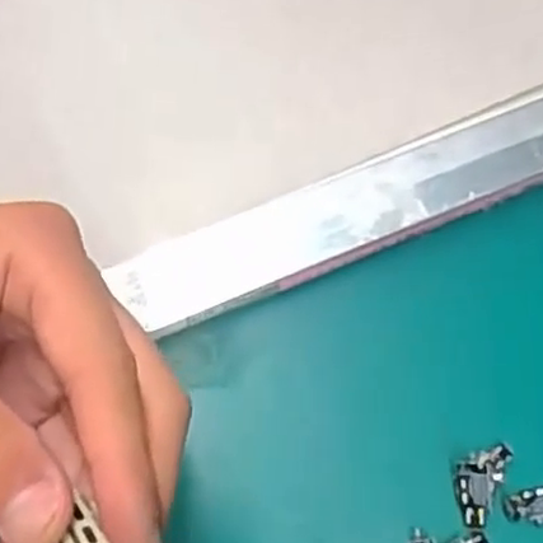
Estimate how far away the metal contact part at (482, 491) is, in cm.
30.4
